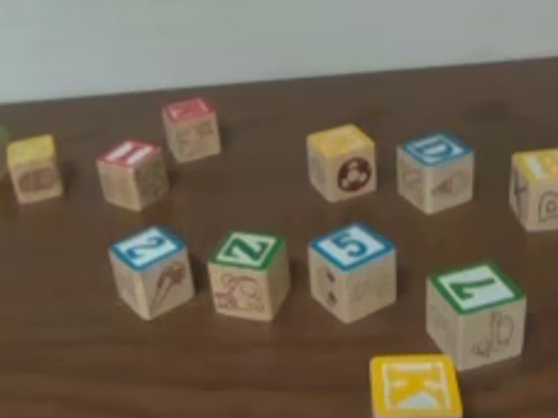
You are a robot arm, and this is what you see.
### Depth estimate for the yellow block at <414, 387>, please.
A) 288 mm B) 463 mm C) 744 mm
A) 288 mm

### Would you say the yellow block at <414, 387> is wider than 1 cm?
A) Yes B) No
A) Yes

